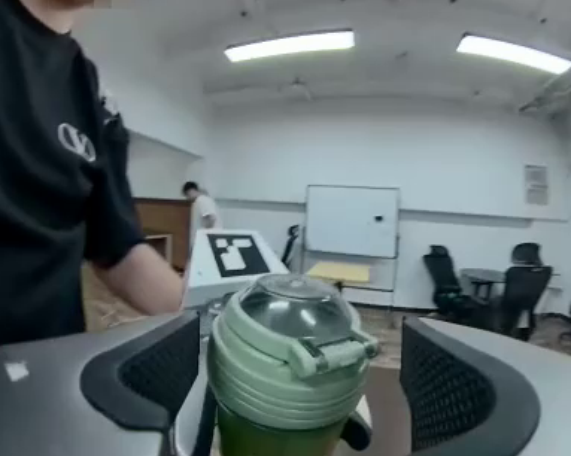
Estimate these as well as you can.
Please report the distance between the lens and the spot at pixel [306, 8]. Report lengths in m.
It's roughly 1.726 metres from the lens.
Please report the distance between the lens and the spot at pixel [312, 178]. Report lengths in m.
It's roughly 3.229 metres from the lens.
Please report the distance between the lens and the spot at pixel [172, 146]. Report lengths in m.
It's roughly 3.043 metres from the lens.
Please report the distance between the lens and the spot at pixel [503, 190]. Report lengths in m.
It's roughly 2.320 metres from the lens.
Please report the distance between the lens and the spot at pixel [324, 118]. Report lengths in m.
It's roughly 3.117 metres from the lens.
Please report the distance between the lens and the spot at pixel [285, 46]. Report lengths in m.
It's roughly 1.735 metres from the lens.
